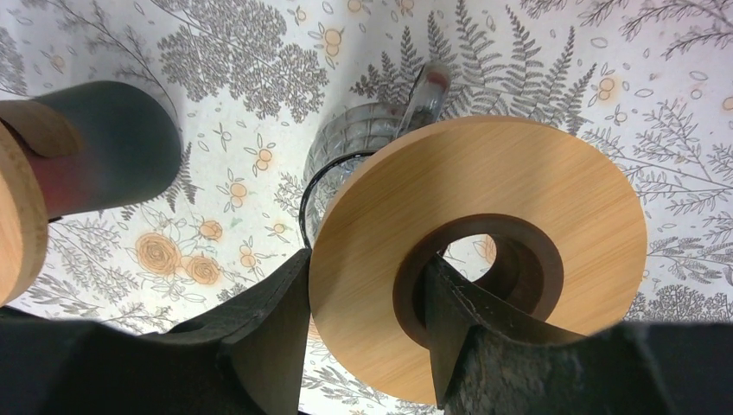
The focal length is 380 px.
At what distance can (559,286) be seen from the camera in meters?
0.134

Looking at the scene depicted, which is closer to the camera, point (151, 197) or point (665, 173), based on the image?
point (665, 173)

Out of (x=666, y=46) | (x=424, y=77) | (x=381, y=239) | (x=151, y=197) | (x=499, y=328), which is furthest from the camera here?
(x=151, y=197)

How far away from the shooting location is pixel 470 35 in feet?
0.783

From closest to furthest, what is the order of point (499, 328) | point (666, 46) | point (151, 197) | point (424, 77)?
point (499, 328) → point (424, 77) → point (666, 46) → point (151, 197)

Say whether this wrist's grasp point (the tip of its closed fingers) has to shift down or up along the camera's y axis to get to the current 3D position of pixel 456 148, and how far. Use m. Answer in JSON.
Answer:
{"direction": "up", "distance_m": 0.037}

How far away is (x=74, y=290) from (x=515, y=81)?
0.408 metres

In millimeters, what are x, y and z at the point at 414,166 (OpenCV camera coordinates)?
(13, -14, 114)

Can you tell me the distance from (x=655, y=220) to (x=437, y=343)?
0.804 ft

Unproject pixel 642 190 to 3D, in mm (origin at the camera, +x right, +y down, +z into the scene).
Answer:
(192, -15, 261)

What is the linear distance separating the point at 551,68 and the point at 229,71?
0.217 metres

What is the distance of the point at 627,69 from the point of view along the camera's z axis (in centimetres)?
23.7

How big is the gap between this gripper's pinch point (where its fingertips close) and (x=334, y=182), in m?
0.048

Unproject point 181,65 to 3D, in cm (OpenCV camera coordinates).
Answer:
(-13.3, -10.3, 26.2)

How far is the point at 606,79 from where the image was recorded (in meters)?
0.240

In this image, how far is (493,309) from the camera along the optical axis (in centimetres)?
8.5

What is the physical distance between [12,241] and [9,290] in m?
0.026

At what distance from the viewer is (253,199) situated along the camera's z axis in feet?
0.954

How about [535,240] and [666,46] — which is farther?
[666,46]

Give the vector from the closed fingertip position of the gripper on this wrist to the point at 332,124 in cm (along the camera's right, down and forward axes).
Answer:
(-2.5, -7.8, 10.8)

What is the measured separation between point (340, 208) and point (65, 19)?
0.921ft

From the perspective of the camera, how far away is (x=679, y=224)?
0.266 metres

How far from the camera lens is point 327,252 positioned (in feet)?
0.410

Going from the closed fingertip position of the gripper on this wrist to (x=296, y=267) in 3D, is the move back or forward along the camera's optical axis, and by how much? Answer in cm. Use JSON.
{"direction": "back", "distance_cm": 3.0}

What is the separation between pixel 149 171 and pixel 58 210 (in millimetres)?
63

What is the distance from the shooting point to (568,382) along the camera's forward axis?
4.4cm

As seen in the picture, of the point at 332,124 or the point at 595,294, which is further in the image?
the point at 332,124
